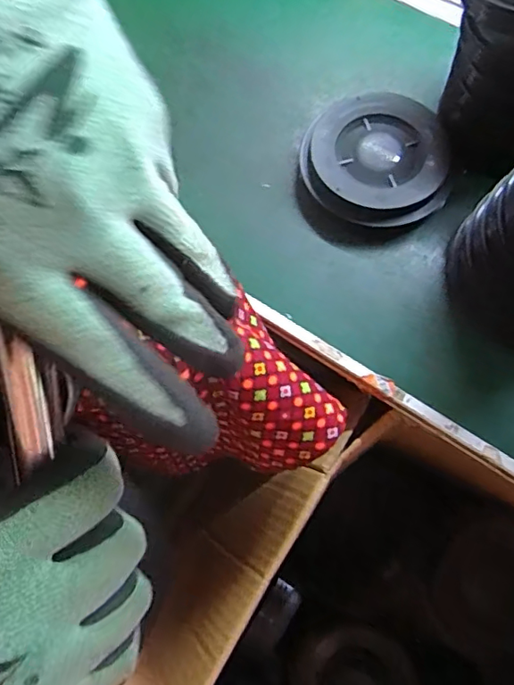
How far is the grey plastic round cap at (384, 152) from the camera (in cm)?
42.9
